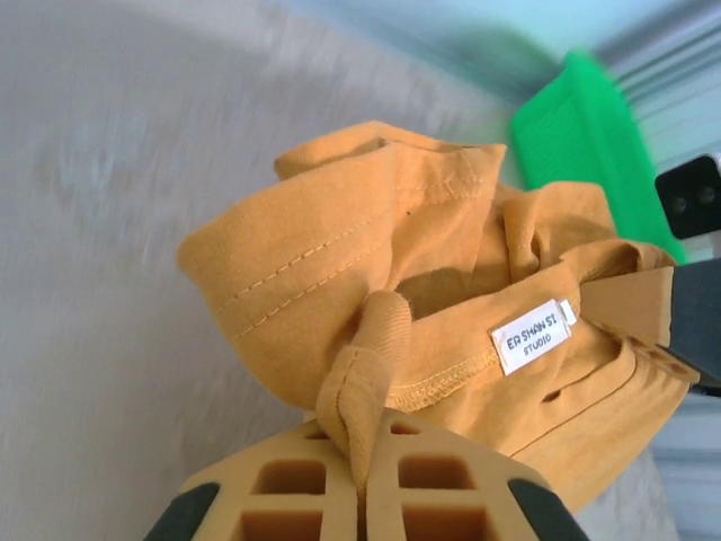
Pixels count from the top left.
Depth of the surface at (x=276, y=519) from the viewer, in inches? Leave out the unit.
2.3
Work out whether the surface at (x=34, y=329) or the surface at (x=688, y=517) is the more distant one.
surface at (x=688, y=517)
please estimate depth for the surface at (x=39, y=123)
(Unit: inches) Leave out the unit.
7.4
